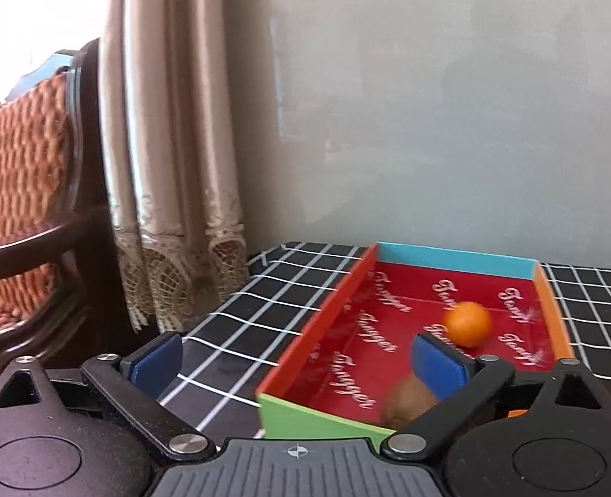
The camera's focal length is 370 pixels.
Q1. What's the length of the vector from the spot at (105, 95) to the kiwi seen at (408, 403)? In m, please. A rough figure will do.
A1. The distance is about 0.54 metres.

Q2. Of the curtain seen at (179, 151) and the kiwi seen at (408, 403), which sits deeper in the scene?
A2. The curtain lies farther out.

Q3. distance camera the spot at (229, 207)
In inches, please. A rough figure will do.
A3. 22 inches.

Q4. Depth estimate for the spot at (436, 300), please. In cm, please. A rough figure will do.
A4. 36 centimetres.

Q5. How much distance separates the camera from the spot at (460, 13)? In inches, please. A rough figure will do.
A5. The camera is 16 inches from the spot at (460, 13).

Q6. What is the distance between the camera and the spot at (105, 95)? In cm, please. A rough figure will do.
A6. About 46 centimetres.

